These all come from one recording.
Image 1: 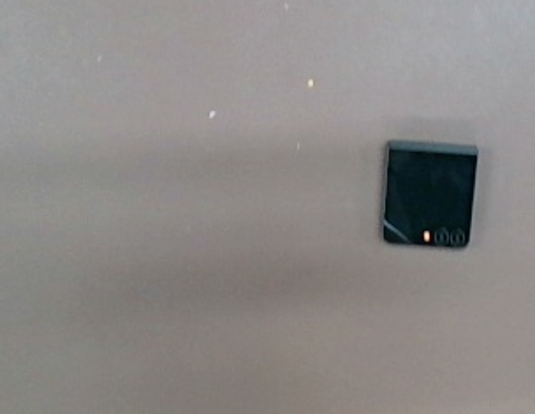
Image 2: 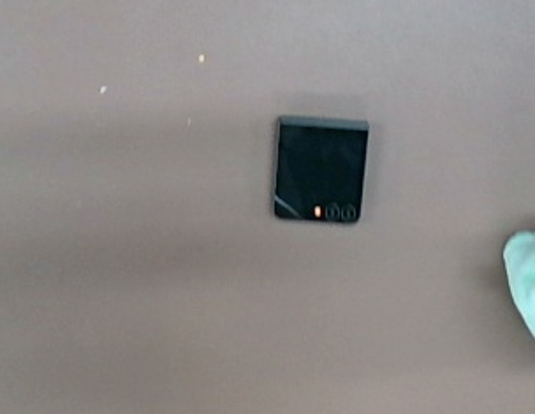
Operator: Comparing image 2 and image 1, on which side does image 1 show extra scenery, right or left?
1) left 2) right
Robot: 1) left
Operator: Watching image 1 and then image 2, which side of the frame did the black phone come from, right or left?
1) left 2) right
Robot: 2) right
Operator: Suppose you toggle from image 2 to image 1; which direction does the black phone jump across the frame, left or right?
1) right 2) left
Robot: 1) right
